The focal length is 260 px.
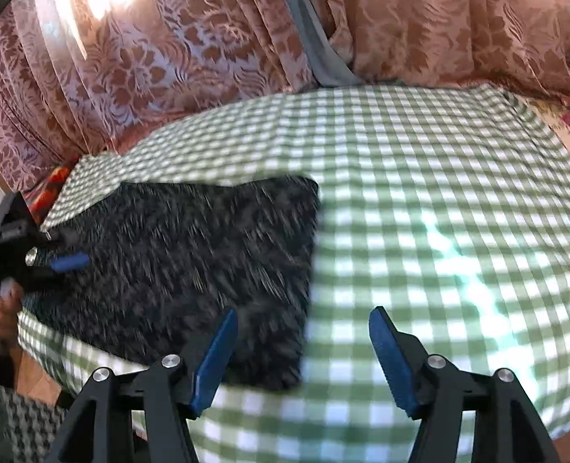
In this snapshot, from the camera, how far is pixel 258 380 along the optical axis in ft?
0.464

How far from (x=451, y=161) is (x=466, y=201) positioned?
0.067 metres

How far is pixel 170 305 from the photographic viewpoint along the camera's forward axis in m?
0.188

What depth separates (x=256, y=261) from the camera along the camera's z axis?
0.187 meters

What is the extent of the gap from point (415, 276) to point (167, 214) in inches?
10.17

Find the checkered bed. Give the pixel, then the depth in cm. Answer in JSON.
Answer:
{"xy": [427, 220], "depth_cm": 20.8}

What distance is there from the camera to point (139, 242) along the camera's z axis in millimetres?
255

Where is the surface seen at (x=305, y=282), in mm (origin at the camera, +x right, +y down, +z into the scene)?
(14, 35, 169)

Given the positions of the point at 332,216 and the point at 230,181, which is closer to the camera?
the point at 332,216

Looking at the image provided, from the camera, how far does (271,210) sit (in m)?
0.213

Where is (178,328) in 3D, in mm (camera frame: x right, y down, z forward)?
(-83, 73, 174)

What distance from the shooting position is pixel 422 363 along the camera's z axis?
0.067 metres

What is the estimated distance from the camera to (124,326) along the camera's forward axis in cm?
18.6

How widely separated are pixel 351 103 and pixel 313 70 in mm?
105

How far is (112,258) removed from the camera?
0.253 m

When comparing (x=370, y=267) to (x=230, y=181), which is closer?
(x=370, y=267)

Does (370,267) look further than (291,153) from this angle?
No
